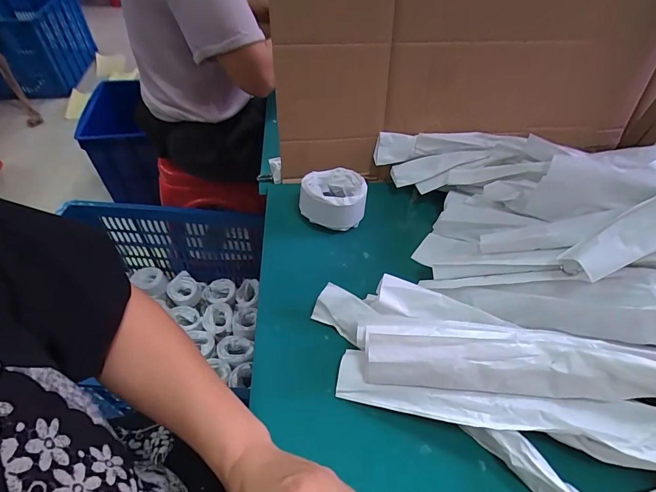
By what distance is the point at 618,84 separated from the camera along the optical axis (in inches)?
22.60

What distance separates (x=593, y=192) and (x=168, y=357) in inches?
18.97

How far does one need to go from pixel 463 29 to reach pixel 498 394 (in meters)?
0.48

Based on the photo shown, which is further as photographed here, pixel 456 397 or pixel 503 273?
pixel 503 273

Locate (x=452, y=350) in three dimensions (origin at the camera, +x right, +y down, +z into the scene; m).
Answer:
(0.120, 0.101, 0.350)

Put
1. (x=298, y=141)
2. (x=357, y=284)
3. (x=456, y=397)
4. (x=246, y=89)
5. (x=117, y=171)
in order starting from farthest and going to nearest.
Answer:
(x=117, y=171)
(x=246, y=89)
(x=298, y=141)
(x=357, y=284)
(x=456, y=397)

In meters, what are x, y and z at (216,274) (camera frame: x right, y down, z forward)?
(-0.377, 0.096, 1.228)

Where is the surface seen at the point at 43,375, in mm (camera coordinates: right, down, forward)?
(-152, 69, 194)

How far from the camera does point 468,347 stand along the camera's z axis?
0.35m

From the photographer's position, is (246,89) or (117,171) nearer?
(246,89)

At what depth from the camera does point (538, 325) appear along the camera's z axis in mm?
387

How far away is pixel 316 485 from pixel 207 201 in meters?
0.94

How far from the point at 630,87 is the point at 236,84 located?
2.274ft

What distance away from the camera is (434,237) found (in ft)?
1.75

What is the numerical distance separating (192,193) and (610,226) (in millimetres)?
984

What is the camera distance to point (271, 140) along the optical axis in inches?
32.37

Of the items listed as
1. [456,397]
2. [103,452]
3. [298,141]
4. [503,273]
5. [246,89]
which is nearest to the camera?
[103,452]

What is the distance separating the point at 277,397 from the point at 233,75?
61.5 centimetres

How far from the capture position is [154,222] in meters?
1.07

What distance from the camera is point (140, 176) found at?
1473 mm

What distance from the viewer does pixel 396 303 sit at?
41.0 cm

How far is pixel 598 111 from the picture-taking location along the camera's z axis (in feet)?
1.98

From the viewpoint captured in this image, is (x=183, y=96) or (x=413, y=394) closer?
(x=413, y=394)
